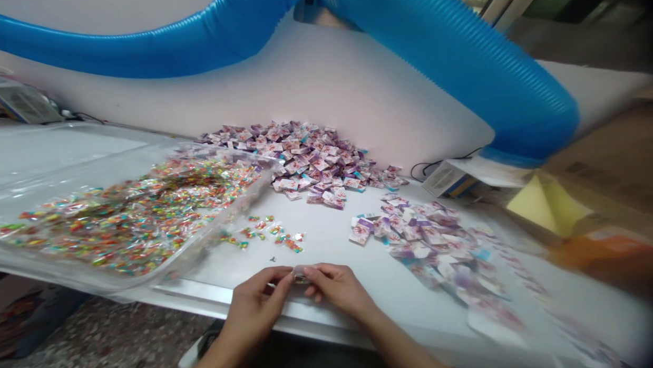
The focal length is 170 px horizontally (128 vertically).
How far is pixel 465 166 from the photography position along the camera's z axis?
2.089ft

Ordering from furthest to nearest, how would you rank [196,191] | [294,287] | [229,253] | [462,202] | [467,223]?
1. [462,202]
2. [467,223]
3. [196,191]
4. [229,253]
5. [294,287]

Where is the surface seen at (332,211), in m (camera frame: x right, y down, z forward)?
(0.014, 0.112, 0.514)

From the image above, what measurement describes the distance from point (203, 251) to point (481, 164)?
85.4 cm

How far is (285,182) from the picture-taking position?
54.6 cm

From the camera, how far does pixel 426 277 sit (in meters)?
0.369

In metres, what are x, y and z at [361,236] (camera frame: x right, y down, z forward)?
(0.086, 0.178, 0.433)

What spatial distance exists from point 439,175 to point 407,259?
1.722 ft

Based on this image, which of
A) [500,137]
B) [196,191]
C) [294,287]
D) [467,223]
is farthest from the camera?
[467,223]

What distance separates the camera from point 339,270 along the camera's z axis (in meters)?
0.278

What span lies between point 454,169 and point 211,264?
2.821 ft

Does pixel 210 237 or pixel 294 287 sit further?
pixel 210 237

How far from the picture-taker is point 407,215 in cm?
53.5

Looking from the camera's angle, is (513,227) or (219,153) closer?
(219,153)

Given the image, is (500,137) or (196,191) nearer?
(196,191)

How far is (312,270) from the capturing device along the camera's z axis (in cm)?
27.7

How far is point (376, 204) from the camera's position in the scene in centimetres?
59.7

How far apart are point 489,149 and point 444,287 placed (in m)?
0.552

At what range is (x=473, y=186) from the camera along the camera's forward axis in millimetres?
722

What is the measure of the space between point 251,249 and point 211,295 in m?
0.111

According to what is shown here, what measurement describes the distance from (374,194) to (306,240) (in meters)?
0.361

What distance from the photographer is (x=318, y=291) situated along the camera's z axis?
0.280 metres

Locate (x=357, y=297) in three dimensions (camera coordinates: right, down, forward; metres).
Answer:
(0.045, 0.217, 0.246)
